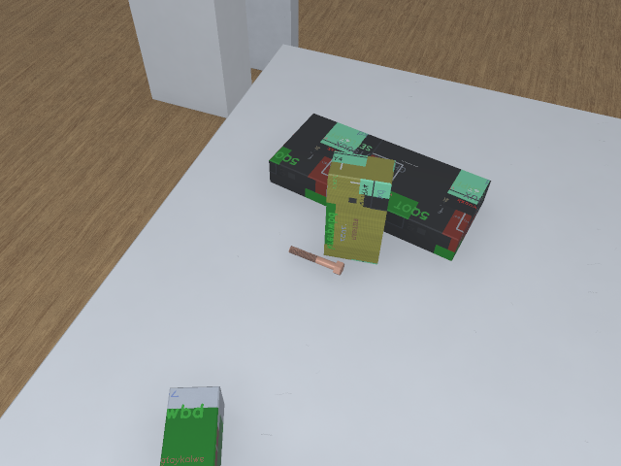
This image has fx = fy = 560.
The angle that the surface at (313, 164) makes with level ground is 0°.
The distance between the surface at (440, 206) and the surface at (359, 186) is 4 inches.
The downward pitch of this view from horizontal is 50°.
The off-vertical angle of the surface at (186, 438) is 90°.
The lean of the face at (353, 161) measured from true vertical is 90°.
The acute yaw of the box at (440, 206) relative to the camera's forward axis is 60°.
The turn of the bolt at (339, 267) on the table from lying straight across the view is 26°.
